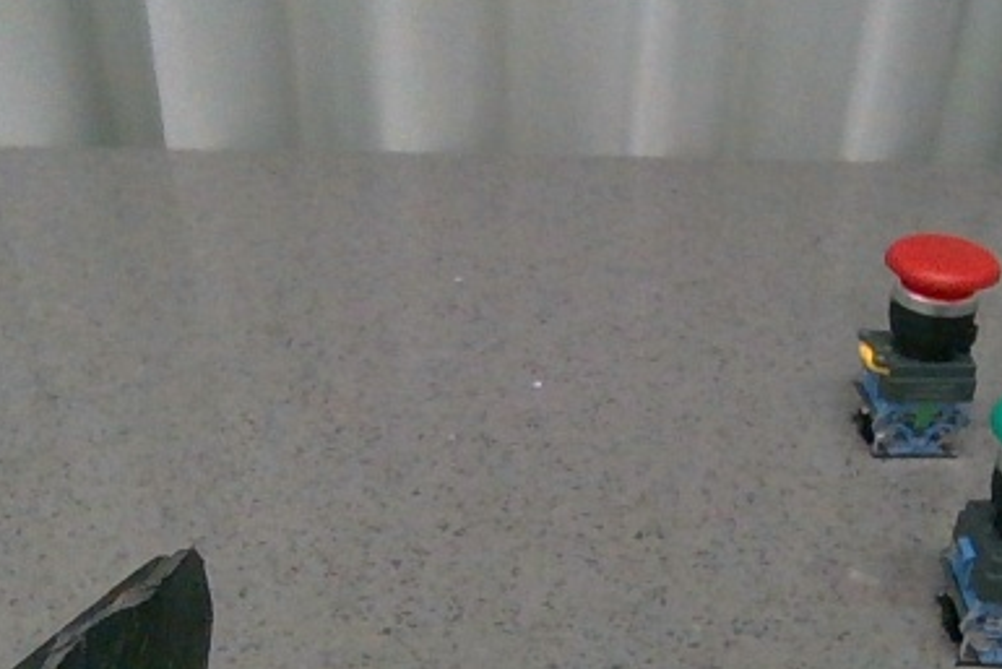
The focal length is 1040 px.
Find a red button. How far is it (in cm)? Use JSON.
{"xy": [938, 264], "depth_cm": 35.4}
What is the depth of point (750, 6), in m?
0.651
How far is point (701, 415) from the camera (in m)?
0.408
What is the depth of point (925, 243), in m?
0.368
